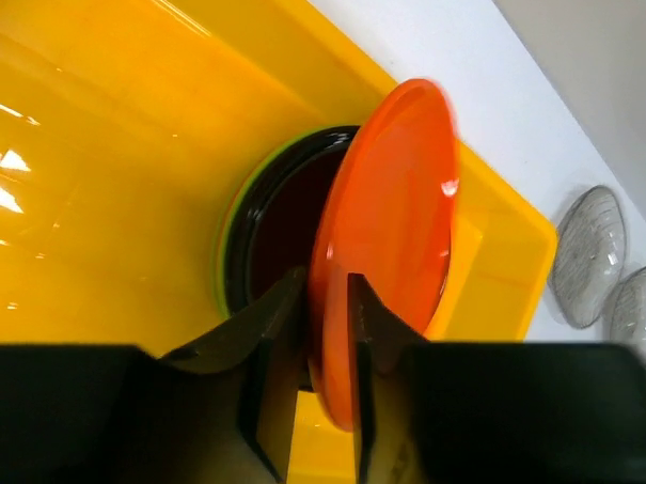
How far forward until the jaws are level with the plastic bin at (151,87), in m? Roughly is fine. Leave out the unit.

0.10

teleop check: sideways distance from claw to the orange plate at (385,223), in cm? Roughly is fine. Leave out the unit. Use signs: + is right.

+3

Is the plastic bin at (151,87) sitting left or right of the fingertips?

left

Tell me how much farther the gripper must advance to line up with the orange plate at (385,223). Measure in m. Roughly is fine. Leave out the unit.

0.04

